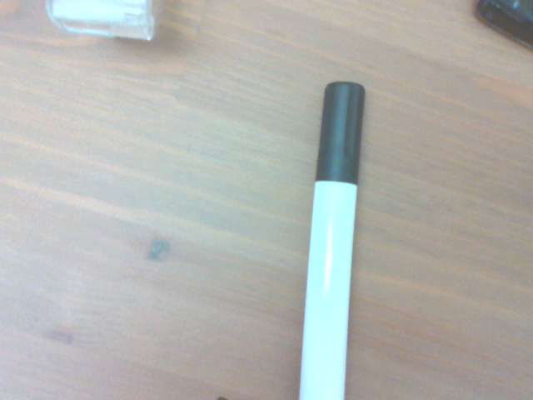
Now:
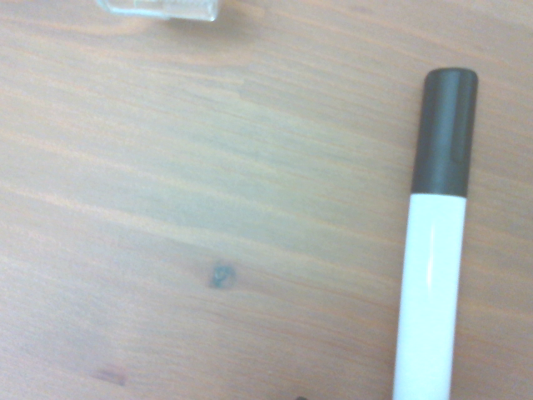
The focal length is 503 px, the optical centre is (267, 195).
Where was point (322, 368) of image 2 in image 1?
[242, 326]
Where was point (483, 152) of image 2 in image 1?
[373, 150]
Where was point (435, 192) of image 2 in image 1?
[333, 179]
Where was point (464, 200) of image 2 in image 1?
[355, 187]
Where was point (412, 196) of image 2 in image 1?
[316, 183]
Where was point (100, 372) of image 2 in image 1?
[50, 331]
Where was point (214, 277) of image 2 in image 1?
[151, 250]
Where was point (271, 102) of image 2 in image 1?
[201, 105]
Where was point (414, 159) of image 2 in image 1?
[318, 154]
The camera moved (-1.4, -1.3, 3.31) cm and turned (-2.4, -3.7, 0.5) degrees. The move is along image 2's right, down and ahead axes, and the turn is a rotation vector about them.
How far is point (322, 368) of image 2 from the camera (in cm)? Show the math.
In image 1: (242, 326)
Lens distortion: small
Corrected for the turn = (242, 326) rotated by (2.4, 3.7, -0.5) degrees = (276, 304)
Disparity in y = 304 - 368 = -64 px
Pixels from centre = 304 - 195 = 109 px
Depth = (focal length * move down - pixels from centre * move ahead) / disparity = (503 * (-1.3) - 109 * 3.31) / (-64) = (-653.9 - 360.79) / (-64) = -1014.69 / (-64) = 15.9 cm
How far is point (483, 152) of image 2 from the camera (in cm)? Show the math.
In image 1: (373, 150)
Lens distortion: small
Corrected for the turn = (373, 150) rotated by (2.4, 3.7, -0.5) degrees = (408, 127)
Disparity in x = 408 - 483 = -75 px
Pixels from centre = 408 - 267 = 141 px
Depth = (focal length * move right - pixels from centre * move ahead) / disparity = (503 * (-1.4) - 141 * 3.31) / (-75) = (-704.2 - 466.71) / (-75) = -1170.91 / (-75) = 15.6 cm
